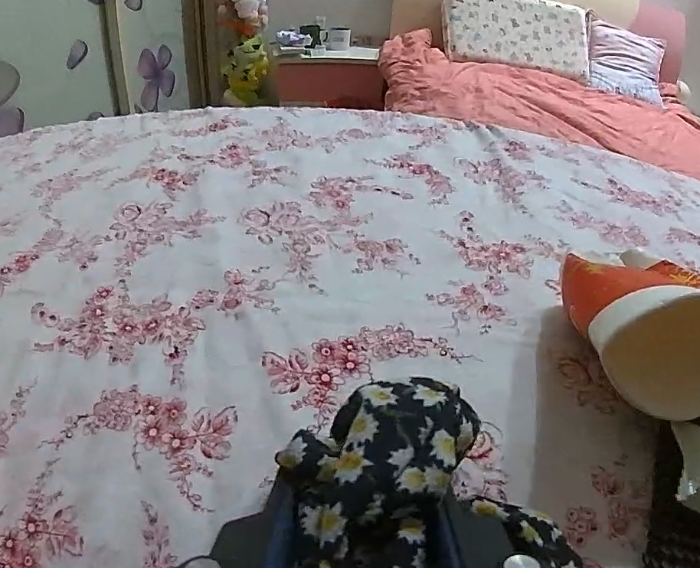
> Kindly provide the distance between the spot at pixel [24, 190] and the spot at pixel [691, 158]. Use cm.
about 177cm
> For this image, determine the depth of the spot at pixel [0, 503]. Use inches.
about 4in
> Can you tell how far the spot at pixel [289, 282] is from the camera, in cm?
about 20cm
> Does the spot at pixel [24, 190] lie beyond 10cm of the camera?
yes
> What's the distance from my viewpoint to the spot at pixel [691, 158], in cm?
about 128cm
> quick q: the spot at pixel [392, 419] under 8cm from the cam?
no
